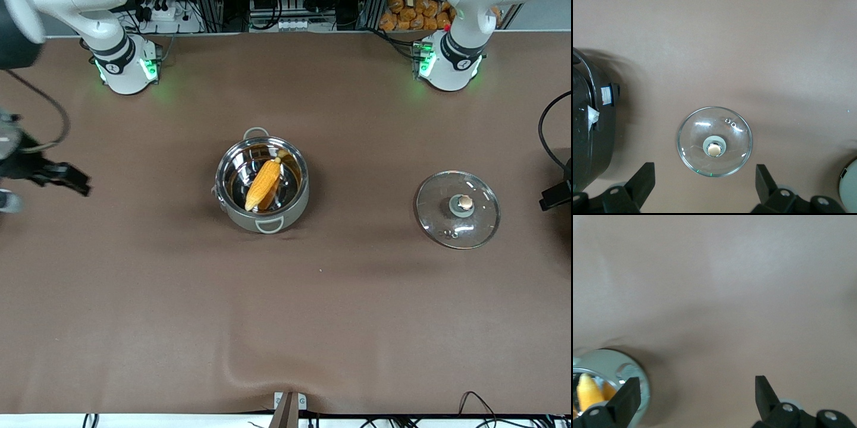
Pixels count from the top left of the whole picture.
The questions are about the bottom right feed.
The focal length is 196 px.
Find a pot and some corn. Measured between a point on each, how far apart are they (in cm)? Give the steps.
Pot: pixel (624, 375), depth ≈ 46.8 cm
Corn: pixel (586, 392), depth ≈ 45.7 cm
Difference in the image plane ≈ 9.4 cm
Depth difference = 46.8 - 45.7 = 1.1 cm
Straight-line distance = sqrt(difference in the image plane^2 + depth difference^2) = sqrt(9.4^2 + 1.1^2) = 9.5 cm
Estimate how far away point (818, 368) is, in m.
0.538
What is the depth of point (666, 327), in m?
0.547
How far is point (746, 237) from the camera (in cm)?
50.4
